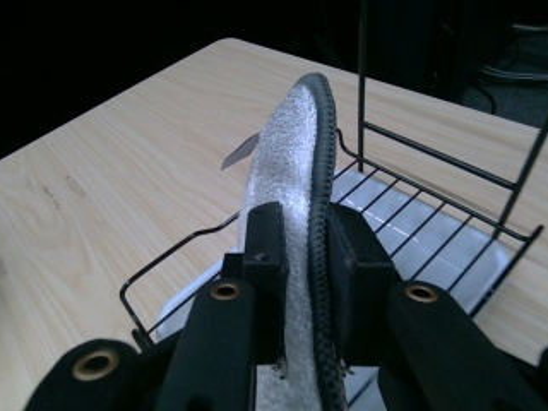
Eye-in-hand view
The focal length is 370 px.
closer to camera: the point at (264, 262) or the point at (88, 226)?
=> the point at (264, 262)
Which is at less depth: the point at (16, 173) or the point at (535, 151)?
=> the point at (535, 151)
Determine whether the point at (507, 23) or the point at (266, 240) is closer to the camera.
=> the point at (266, 240)
How far is the point at (88, 226) from the point at (16, 173)?
=> 0.161 meters
please estimate depth for the point at (312, 303)
=> 0.087 meters
